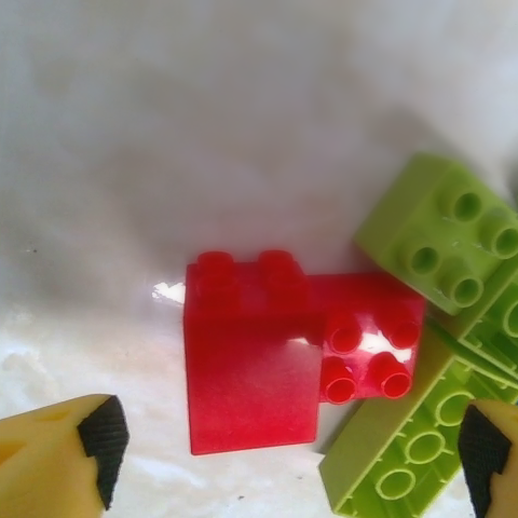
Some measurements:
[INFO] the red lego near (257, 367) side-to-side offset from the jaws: Left by 0.8 cm
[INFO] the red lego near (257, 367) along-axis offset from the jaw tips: 1.0 cm
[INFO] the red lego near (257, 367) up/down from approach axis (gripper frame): Up by 0.5 cm
